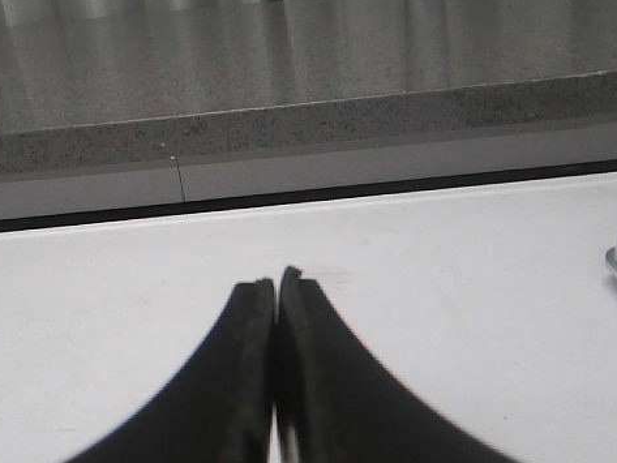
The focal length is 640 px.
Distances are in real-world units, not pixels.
the spot at (80, 5) to the spot at (508, 286) dist ... 941mm
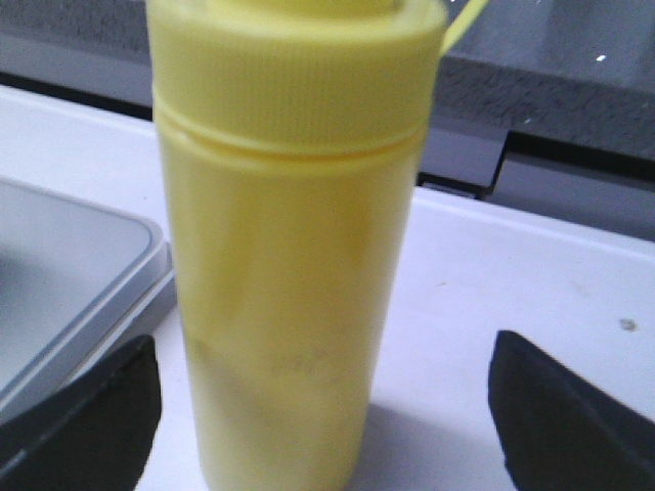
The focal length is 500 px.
the spot at (94, 182) to the spot at (396, 57) dist ... 312mm
